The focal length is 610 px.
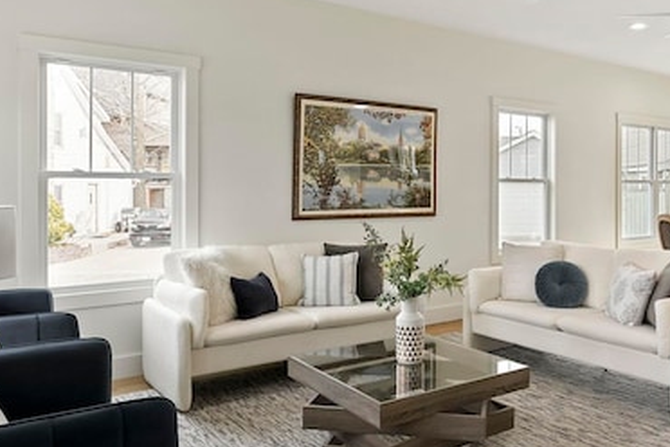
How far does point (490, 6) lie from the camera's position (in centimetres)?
489

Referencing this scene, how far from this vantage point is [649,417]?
11.0 ft

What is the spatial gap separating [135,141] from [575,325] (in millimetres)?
3253

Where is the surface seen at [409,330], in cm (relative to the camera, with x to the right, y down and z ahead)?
(38, 54, 307)

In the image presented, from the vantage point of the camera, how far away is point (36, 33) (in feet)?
13.2

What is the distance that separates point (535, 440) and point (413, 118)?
3.21 metres

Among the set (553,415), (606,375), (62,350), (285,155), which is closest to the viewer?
(62,350)

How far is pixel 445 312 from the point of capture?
5861 mm

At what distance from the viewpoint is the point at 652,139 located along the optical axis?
7.56m

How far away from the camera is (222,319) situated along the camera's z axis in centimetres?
403

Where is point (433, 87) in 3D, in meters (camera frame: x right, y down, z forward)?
(0.93, -1.29, 5.62)

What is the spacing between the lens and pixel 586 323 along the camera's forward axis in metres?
3.75

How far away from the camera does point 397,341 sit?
316cm

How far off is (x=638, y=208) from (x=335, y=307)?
16.5ft

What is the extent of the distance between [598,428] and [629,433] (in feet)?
0.52

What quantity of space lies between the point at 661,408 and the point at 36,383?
325 centimetres

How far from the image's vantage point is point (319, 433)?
3.34m

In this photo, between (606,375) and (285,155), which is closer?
(606,375)

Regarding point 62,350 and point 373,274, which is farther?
point 373,274

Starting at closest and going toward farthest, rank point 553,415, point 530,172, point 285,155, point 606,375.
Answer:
point 553,415
point 606,375
point 285,155
point 530,172

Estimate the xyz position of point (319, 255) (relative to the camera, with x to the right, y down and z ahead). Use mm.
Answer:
(-99, 234, 4685)

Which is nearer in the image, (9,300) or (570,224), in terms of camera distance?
(9,300)

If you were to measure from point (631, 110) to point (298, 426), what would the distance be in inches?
234
